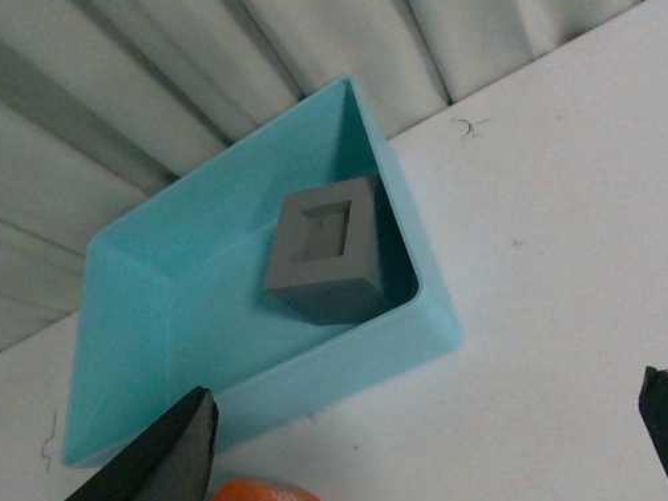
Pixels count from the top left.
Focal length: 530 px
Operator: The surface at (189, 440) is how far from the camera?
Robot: I'd say 0.087 m.
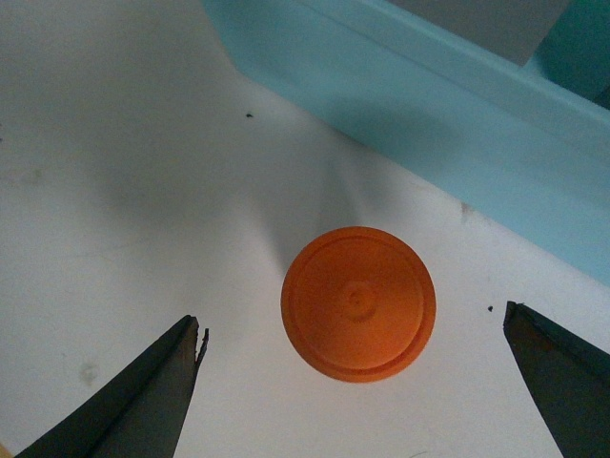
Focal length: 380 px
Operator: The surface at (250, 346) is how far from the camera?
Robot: I'd say 0.190 m.
